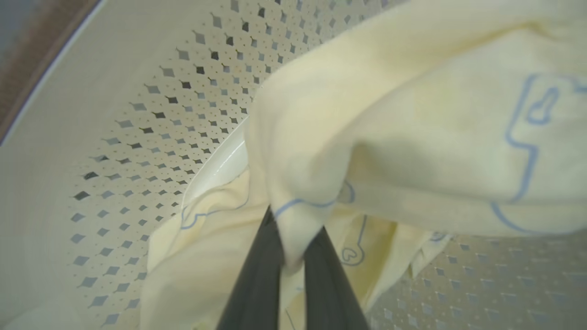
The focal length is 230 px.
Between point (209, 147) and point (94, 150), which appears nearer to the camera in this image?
point (94, 150)

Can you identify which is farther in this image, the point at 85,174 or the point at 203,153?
the point at 203,153

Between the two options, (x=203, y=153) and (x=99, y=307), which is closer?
(x=99, y=307)

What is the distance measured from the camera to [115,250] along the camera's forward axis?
0.483 ft

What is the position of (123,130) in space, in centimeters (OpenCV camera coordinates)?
(-9.5, -1.6, 12.4)

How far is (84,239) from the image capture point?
133mm

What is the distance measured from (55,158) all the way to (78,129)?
1.9 cm

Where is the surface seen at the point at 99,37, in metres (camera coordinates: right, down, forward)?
(-0.078, -0.049, 0.087)

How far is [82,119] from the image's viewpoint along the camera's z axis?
10.5cm

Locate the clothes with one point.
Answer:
(412,138)

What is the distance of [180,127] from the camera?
0.152 meters

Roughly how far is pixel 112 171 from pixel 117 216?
1.39 inches

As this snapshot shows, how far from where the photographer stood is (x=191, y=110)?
14.7 cm

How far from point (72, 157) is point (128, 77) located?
0.053 metres

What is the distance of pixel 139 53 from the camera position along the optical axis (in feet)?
0.331

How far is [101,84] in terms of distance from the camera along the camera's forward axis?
0.327ft

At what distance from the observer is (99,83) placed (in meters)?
0.099
